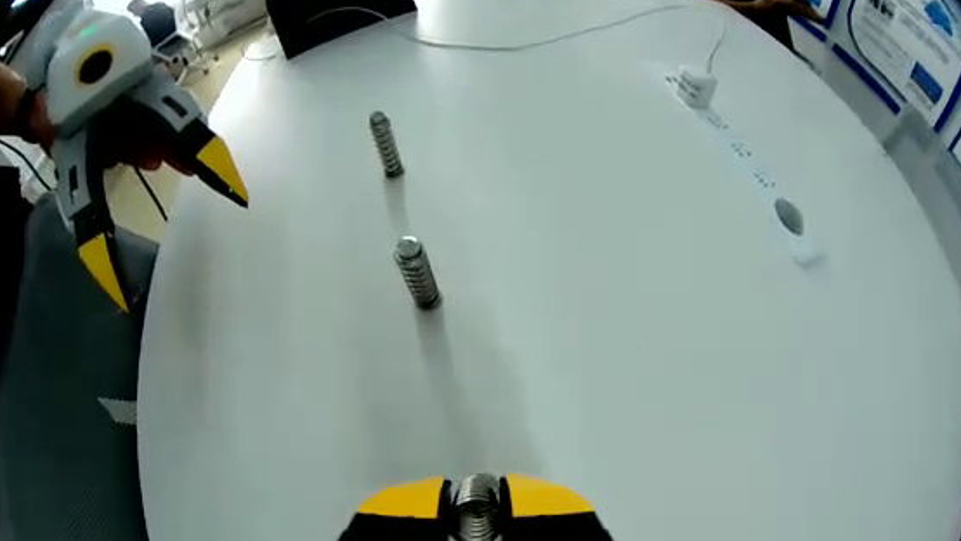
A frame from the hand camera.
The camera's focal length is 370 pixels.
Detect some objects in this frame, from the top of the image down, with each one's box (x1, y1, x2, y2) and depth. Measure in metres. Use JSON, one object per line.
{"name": "white plug adapter", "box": [677, 66, 716, 109], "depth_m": 0.275}
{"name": "white power strip", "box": [663, 69, 822, 267], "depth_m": 0.278}

